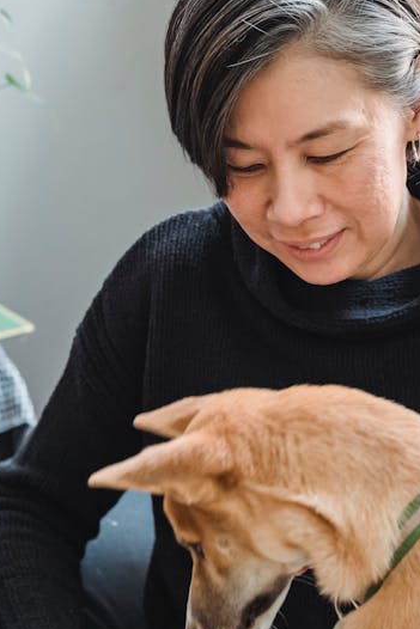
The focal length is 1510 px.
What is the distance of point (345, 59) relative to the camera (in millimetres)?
1404

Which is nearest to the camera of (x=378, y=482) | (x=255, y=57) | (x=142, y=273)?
(x=378, y=482)

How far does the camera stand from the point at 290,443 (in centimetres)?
115

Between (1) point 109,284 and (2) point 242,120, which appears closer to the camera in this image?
(2) point 242,120

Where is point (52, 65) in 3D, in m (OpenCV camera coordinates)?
(-0.28, -0.45, 2.74)

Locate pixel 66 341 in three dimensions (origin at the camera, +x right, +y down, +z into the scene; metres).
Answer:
(-0.28, 0.05, 2.97)

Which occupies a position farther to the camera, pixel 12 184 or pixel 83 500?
pixel 12 184

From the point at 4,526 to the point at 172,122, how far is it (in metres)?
0.50

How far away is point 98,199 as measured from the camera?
2894mm

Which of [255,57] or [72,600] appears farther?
[72,600]

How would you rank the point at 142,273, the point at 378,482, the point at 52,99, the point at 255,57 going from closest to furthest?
the point at 378,482
the point at 255,57
the point at 142,273
the point at 52,99

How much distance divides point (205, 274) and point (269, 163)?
0.76 feet

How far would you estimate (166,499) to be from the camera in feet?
3.80

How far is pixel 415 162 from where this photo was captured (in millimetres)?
1589

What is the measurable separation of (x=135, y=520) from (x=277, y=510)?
0.83 metres

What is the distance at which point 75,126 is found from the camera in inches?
111

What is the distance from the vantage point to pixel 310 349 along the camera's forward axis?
153cm

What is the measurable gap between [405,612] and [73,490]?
623 mm

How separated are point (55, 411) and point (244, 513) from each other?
1.92ft

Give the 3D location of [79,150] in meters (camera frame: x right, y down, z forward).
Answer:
(-0.24, -0.31, 2.83)

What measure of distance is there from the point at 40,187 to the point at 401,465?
175cm

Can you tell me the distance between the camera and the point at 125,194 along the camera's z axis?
9.58 feet

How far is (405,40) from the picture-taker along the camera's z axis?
1.46m
